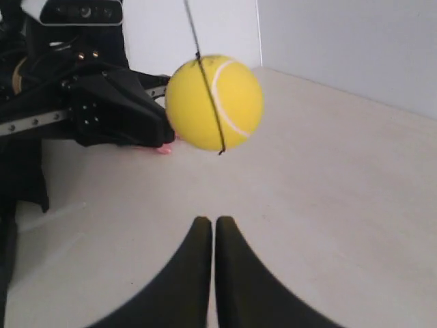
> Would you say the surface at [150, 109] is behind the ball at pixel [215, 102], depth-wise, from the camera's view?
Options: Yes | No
Yes
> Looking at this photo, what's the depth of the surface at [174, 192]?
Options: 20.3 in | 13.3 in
20.3 in
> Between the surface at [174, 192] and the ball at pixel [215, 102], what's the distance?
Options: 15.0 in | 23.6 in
15.0 in
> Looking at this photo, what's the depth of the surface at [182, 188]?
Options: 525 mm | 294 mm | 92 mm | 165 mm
525 mm
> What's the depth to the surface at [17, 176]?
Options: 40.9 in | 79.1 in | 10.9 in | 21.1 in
21.1 in
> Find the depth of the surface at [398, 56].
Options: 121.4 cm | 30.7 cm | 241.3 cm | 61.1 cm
61.1 cm
